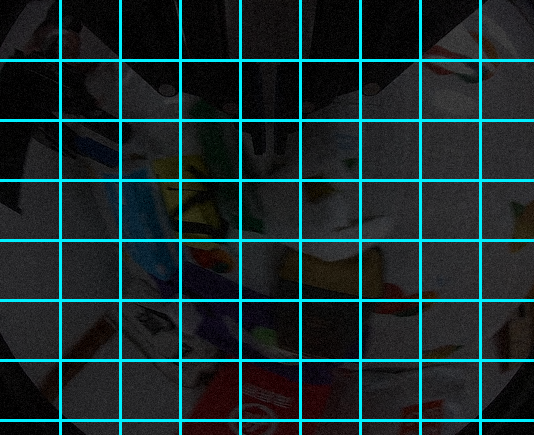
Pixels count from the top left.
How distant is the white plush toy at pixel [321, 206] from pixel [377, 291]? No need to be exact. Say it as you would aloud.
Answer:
Seven centimetres
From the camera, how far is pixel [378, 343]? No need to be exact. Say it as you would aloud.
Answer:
Twenty-two centimetres
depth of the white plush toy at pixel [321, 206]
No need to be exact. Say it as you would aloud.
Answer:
Fourteen centimetres
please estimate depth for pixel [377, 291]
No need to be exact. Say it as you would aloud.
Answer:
Twelve centimetres
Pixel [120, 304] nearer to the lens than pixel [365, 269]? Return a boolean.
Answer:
False
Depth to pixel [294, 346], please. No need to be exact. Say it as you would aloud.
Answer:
Eighteen centimetres
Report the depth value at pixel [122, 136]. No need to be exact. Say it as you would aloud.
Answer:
Thirteen centimetres
